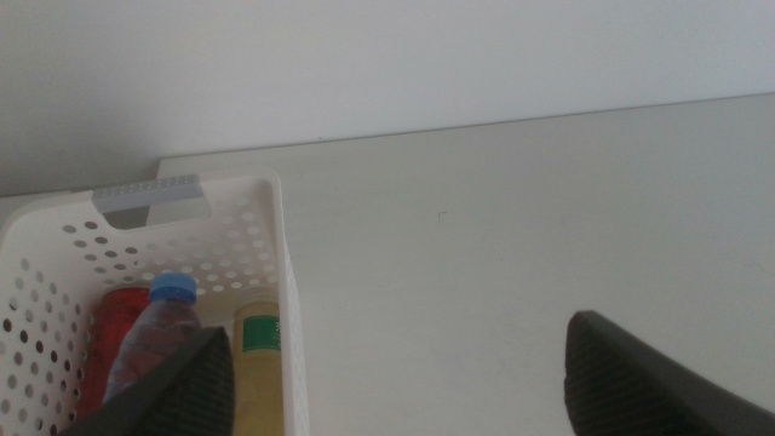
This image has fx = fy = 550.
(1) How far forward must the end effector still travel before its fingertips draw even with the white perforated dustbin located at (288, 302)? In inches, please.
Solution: 7.3
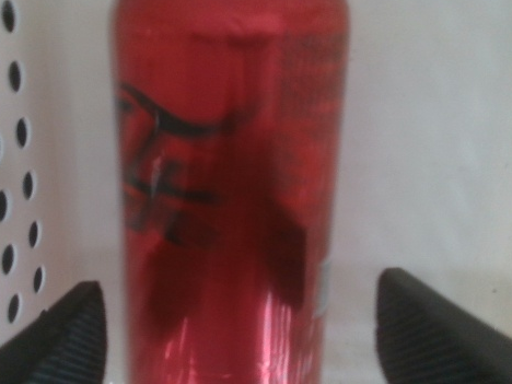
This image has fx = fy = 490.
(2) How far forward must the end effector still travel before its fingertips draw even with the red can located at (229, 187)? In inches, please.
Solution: 0.9
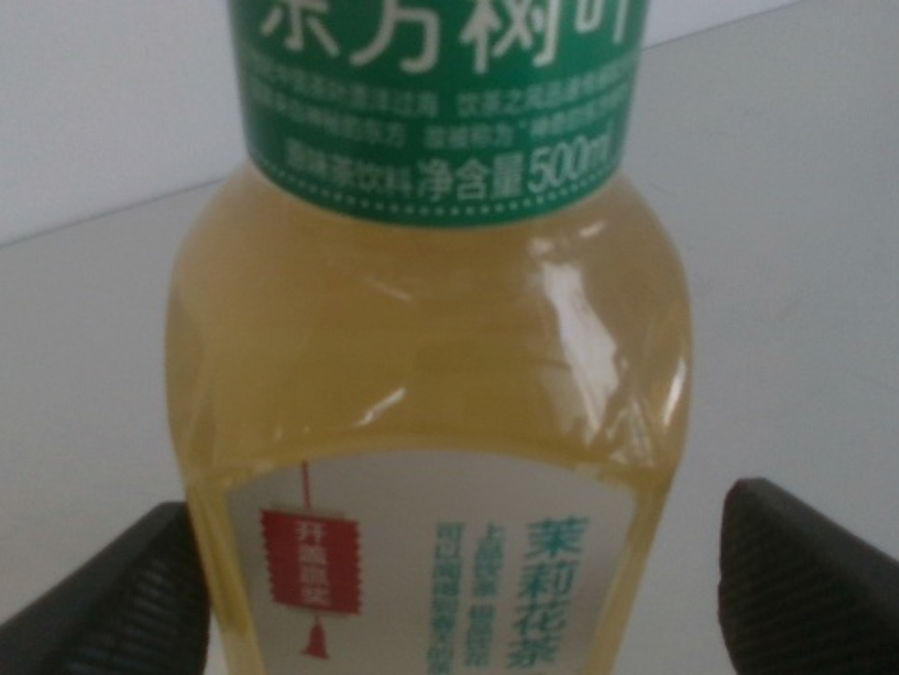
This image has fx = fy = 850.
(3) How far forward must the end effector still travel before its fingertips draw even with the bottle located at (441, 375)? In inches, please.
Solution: 6.2
